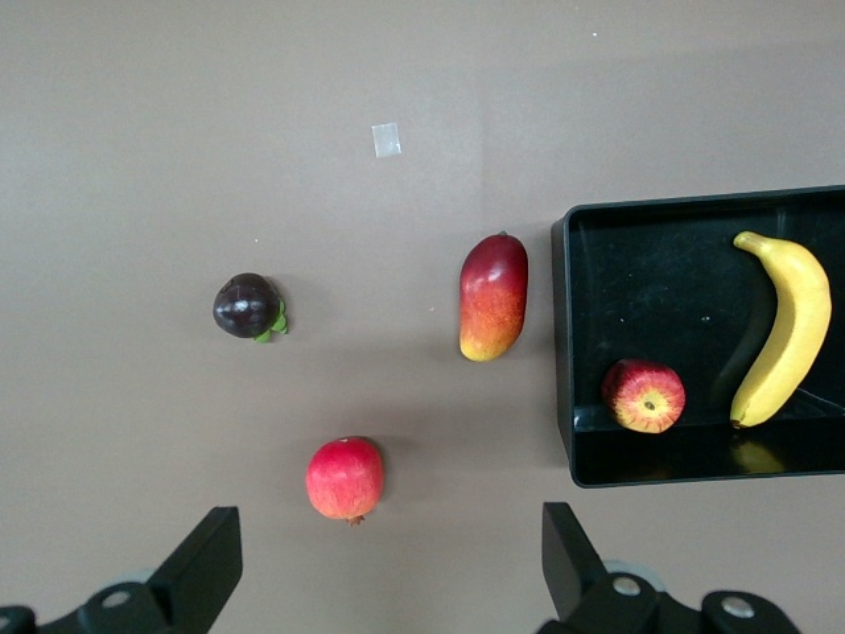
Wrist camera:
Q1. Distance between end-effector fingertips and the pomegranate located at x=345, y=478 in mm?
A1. 338

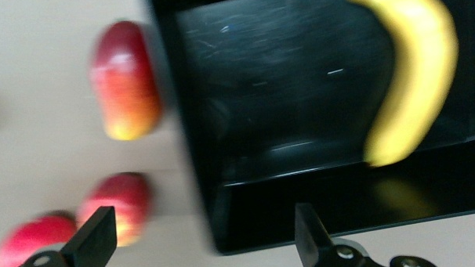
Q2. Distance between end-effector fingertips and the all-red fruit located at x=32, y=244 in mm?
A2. 272

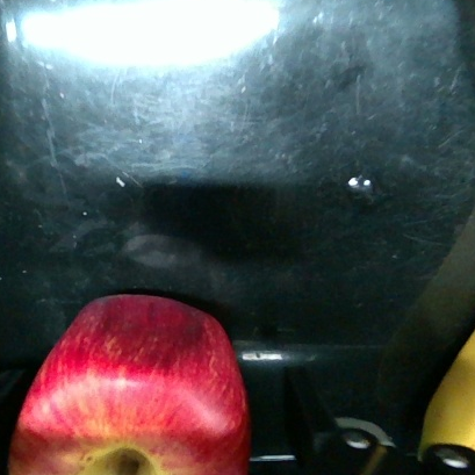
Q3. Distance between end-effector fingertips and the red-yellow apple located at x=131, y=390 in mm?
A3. 60

